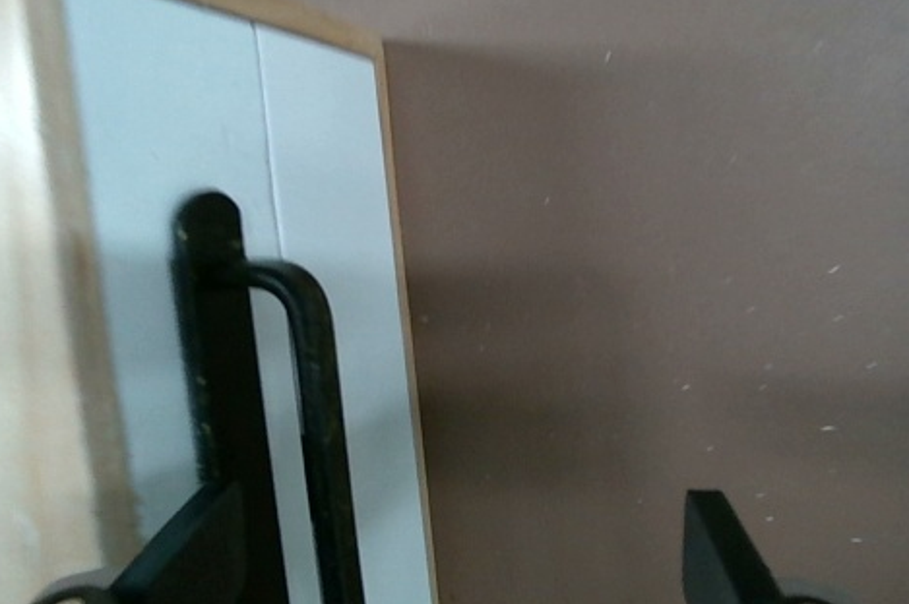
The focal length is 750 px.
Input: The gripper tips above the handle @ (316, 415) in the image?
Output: no
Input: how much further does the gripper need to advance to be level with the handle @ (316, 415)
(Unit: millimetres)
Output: 45 millimetres
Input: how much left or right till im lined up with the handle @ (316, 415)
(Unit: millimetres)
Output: 44 millimetres left
